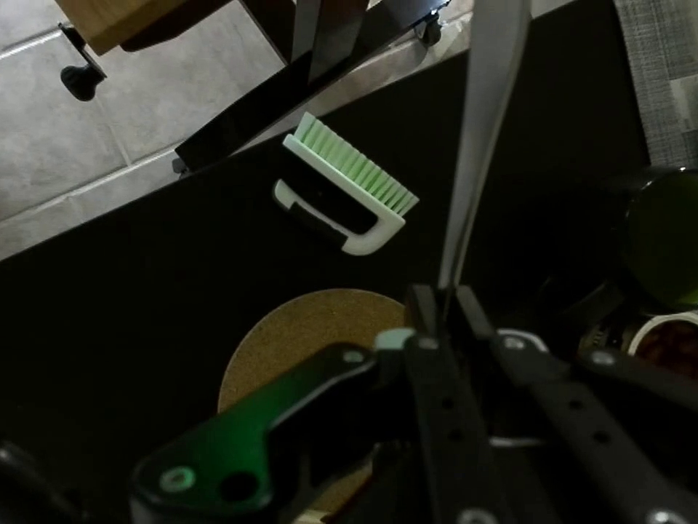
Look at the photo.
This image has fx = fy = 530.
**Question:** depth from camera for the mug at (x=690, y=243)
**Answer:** 0.331 meters.

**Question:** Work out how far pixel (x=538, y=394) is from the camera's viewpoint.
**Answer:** 0.101 meters.

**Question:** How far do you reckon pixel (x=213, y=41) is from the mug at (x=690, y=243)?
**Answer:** 1.031 meters.

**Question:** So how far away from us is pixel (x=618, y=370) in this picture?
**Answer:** 0.117 meters.

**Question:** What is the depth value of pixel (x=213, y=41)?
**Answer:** 1.116 meters.

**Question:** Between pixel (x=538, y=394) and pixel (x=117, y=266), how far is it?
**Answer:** 0.351 meters.

